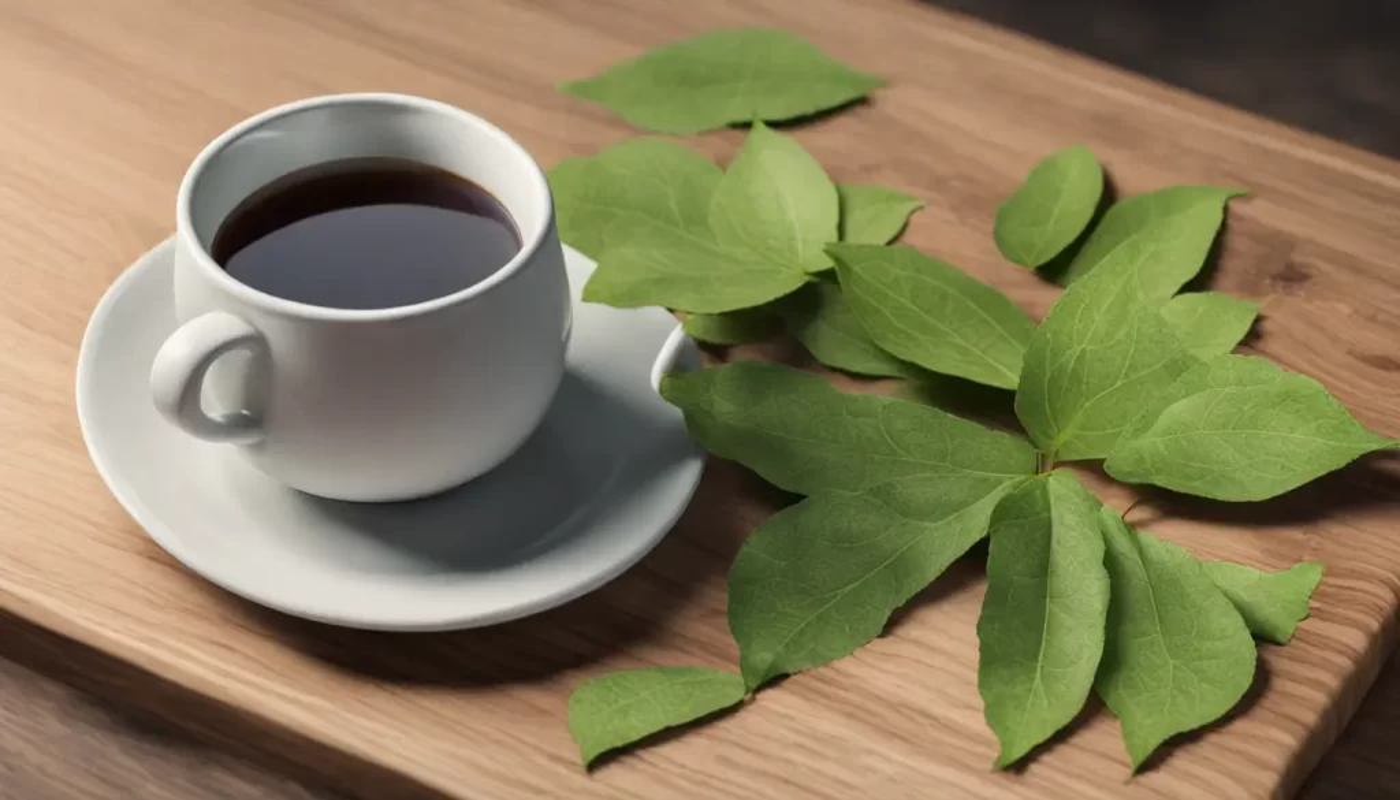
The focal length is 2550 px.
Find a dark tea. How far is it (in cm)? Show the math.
Position in the image: (367, 234)
Opposite edges: (213, 242), (518, 231)
Span in the image = √((518 - 213)² + (242 - 231)²) = 305 px
Actual span ≈ 7.1 cm
Distance from the camera = focal length × actual span / span in the image = 2550 × 7.1 / 305 = 59.4 cm
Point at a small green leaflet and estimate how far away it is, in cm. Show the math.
Position in the image: (834, 432)
Opposite edges: (661, 393), (1034, 468)
Span in the image = √((1034 - 661)² + (468 - 393)²) = 380 px
Actual span ≈ 8.8 cm
Distance from the camera = focal length × actual span / span in the image = 2550 × 8.8 / 380 = 59.1 cm
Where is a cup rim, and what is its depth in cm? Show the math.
Position in the image: (357, 315)
Opposite edges: (175, 219), (553, 208)
Span in the image = √((553 - 175)² + (219 - 208)²) = 378 px
Actual span ≈ 8.3 cm
Distance from the camera = focal length × actual span / span in the image = 2550 × 8.3 / 378 = 56.0 cm
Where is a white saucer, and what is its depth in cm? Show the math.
Position in the image: (413, 544)
Opposite edges: (99, 468), (691, 494)
Span in the image = √((691 - 99)² + (494 - 468)²) = 593 px
Actual span ≈ 13.5 cm
Distance from the camera = focal length × actual span / span in the image = 2550 × 13.5 / 593 = 58.1 cm
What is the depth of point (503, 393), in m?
0.568
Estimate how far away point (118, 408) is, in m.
0.590
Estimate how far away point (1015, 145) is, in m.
0.715
